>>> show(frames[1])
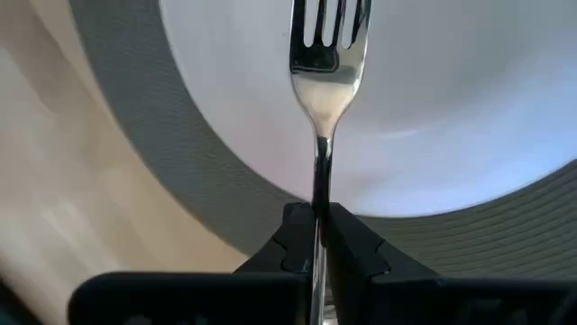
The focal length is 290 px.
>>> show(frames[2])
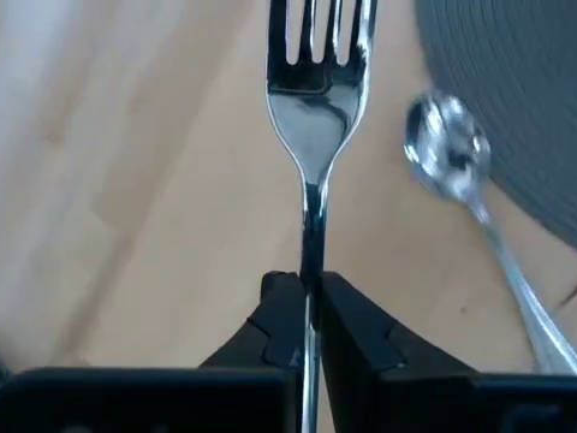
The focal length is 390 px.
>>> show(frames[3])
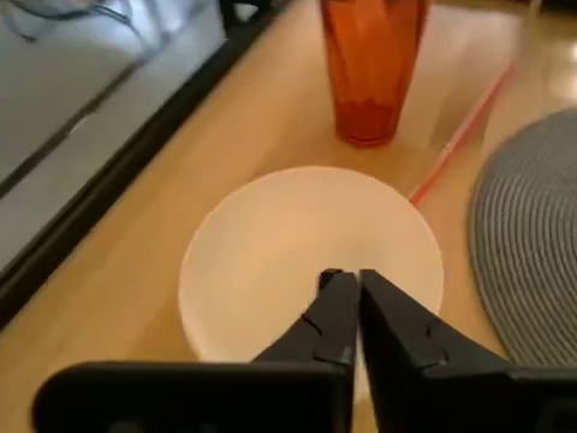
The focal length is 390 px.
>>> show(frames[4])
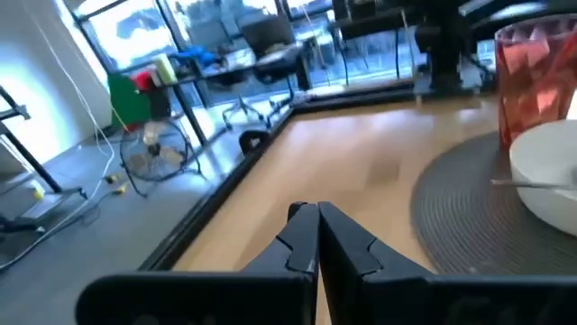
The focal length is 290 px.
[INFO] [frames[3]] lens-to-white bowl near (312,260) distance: 0.304 metres
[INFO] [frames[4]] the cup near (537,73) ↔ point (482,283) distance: 0.430 metres
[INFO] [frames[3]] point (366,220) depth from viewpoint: 0.287 metres
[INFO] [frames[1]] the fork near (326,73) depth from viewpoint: 0.090 metres
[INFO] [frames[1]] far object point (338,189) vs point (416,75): point (338,189)
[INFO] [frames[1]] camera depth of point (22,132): 0.244 metres
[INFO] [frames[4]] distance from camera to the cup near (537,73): 0.345 metres
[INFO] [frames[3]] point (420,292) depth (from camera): 0.238 metres
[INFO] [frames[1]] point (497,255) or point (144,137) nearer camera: point (497,255)
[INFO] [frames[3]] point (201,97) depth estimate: 0.434 metres
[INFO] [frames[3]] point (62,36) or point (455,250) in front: point (455,250)
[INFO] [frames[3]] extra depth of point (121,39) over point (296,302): 2.055 metres
